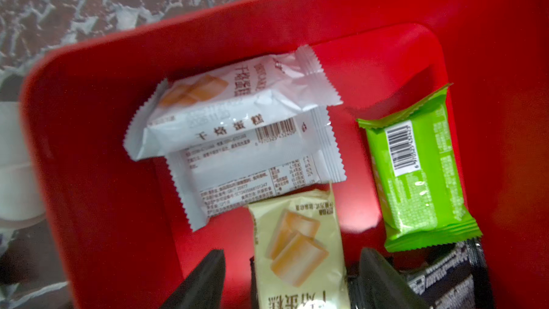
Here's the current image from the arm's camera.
Give me the side offset to the cream packet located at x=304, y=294, measured from the fingertips. (Unit: inches)
Answer:
0.2 inches to the right
quick one: wrist camera frame, up or down for the fingers to point at the cream packet
Answer:
down
